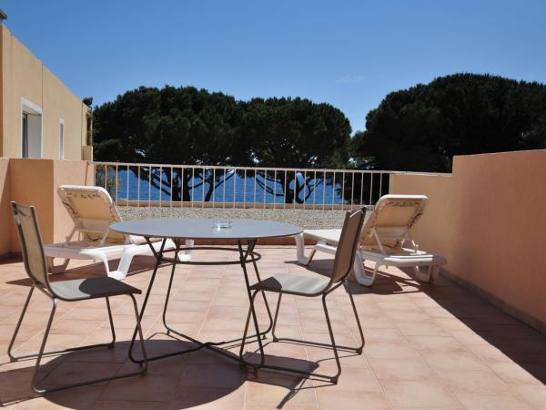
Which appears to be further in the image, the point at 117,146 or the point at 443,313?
the point at 117,146

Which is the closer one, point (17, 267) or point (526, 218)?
point (526, 218)

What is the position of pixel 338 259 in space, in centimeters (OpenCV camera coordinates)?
(30, 25, 255)

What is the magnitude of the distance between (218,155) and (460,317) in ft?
55.2

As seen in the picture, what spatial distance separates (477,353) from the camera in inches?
121

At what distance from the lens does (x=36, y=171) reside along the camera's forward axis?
5.65 meters

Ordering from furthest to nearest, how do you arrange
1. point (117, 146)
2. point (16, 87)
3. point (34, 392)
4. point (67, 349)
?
point (117, 146) → point (16, 87) → point (67, 349) → point (34, 392)

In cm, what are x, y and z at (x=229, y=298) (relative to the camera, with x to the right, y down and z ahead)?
(-33, 72, 424)

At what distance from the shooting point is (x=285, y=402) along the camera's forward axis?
2355 mm

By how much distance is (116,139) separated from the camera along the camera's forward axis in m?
19.5

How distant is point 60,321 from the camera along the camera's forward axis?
3463 millimetres

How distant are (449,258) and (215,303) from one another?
2.49m

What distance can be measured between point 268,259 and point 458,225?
6.73ft

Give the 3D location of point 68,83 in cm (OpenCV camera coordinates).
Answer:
(-648, -385, 1753)

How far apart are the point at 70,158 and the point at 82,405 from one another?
13.5 meters

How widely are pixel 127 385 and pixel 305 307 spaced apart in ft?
5.84

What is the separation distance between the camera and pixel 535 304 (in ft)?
11.9

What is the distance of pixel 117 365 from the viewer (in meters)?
2.72

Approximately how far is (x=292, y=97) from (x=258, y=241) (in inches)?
599

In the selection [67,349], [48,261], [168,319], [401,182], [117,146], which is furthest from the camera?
[117,146]

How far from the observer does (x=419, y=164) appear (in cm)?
1958

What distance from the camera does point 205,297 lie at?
425 centimetres

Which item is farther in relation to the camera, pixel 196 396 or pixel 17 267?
pixel 17 267
